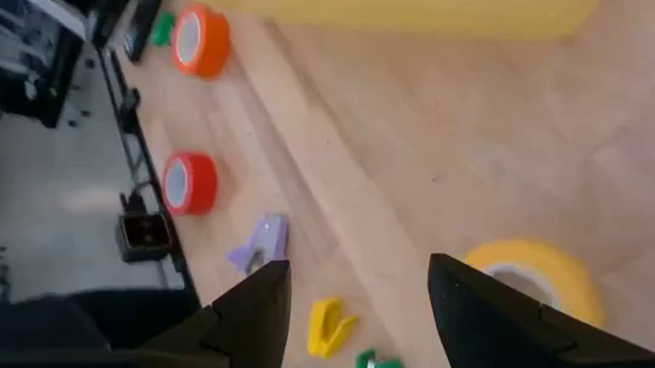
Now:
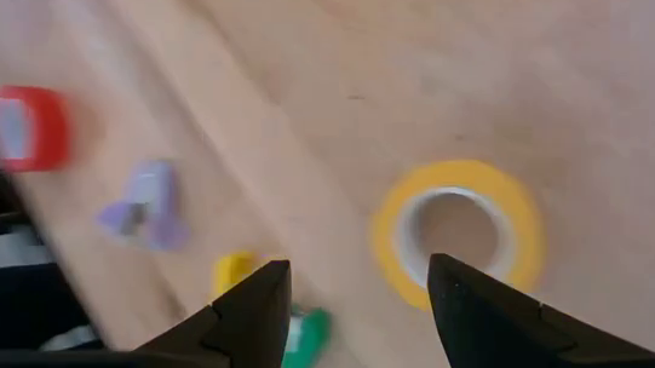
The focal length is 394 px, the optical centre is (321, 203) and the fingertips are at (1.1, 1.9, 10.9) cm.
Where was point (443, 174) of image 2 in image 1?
[505, 252]
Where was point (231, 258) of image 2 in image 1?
[325, 303]
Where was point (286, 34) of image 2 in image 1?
[384, 123]
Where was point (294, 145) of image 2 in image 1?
[384, 213]
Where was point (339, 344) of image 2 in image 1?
out of view
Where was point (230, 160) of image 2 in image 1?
[332, 219]
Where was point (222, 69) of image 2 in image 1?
[332, 147]
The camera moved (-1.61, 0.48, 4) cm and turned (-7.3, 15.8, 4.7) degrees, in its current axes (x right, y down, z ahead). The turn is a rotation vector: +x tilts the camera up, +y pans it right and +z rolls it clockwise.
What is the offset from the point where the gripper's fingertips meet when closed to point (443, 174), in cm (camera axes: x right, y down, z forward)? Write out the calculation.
Same point in image 1: (505, 252)
Lens distortion: small
Corrected for the turn = (505, 252) rotated by (7.3, -15.8, -4.7) degrees = (385, 190)
Parallax in x = 385 - 443 = -58 px
Pixels from centre = 385 - 321 = 64 px
Depth = (focal length * move right - pixels from centre * move ahead) / parallax = (394 * (-1.61) - 64 * 4) / (-58) = (-634.34 - 256) / (-58) = -890.34 / (-58) = 15.4 cm
Right of the camera = (x - centre x) * depth / focal length = (443 - 321) * 15.4 / 394 = 4.8 cm
Down from the camera = (y - centre y) * depth / focal length = (174 - 203) * 15.4 / 394 = -1.1 cm
From the fingertips = (right, down, depth) - fingertips = (4.8, -1.1, 15.4) - (1.1, 1.9, 10.9) = (3.7, -3.0, 4.5) cm
Would the fingertips close on that exact spot? no
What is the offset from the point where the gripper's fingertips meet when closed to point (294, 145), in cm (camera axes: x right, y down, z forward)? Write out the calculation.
Same point in image 1: (384, 213)
Lens distortion: small
Corrected for the turn = (384, 213) rotated by (7.3, -15.8, -4.7) degrees = (273, 162)
Parallax in x = 273 - 294 = -21 px
Pixels from centre = 273 - 321 = -48 px
Depth = (focal length * move right - pixels from centre * move ahead) / parallax = (394 * (-1.61) - (-48) * 4) / (-21) = (-634.34 - (-192)) / (-21) = -442.34 / (-21) = 21.1 cm
Right of the camera = (x - centre x) * depth / focal length = (294 - 321) * 21.1 / 394 = -1.4 cm
Down from the camera = (y - centre y) * depth / focal length = (145 - 203) * 21.1 / 394 = -3.1 cm
From the fingertips = (right, down, depth) - fingertips = (-1.4, -3.1, 21.1) - (1.1, 1.9, 10.9) = (-2.5, -5.0, 10.2) cm
Would the fingertips close on that exact spot? no
